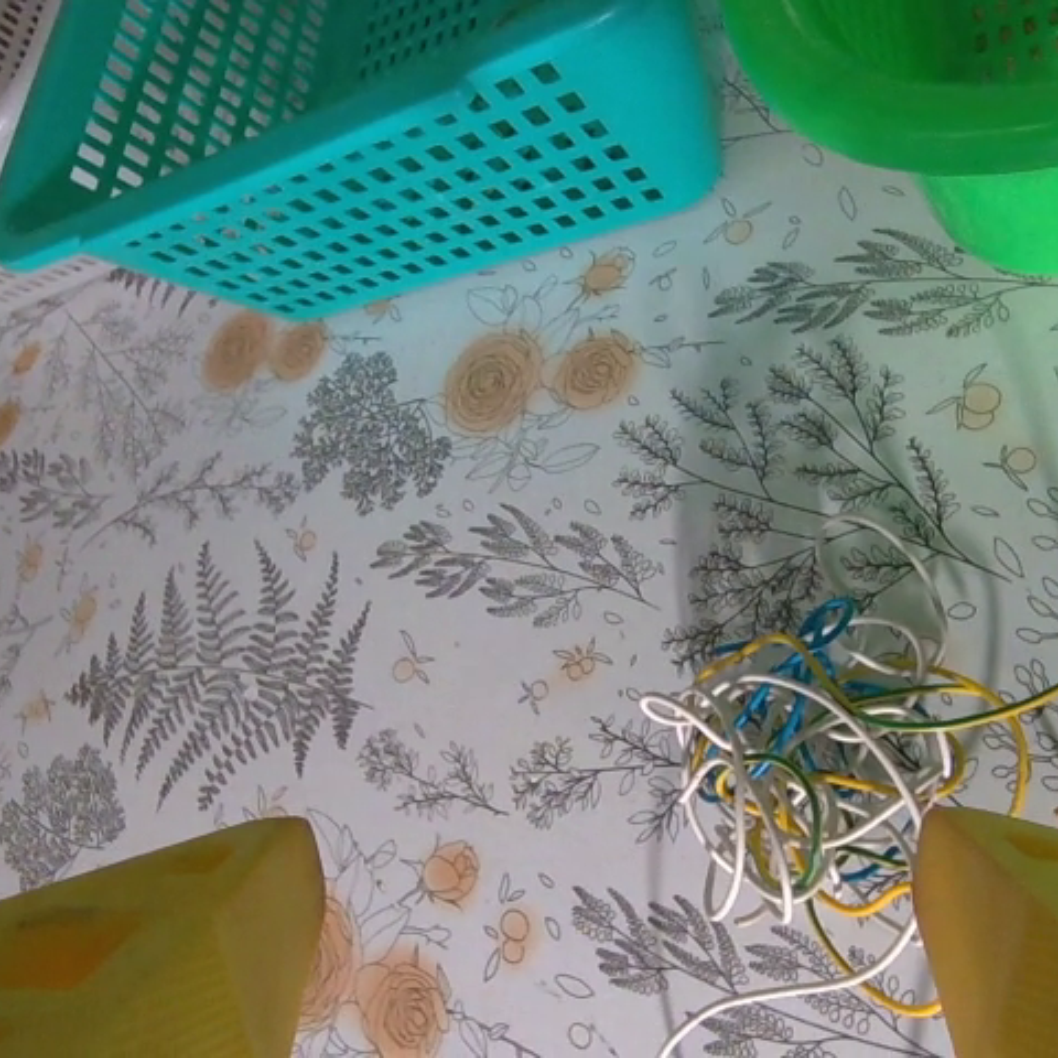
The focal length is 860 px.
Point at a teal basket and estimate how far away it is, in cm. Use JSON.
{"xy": [300, 159], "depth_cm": 21.7}
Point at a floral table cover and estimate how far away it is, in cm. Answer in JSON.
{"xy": [364, 571], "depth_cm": 30.1}
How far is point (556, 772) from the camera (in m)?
0.243
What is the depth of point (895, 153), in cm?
15.2
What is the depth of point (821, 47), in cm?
16.3
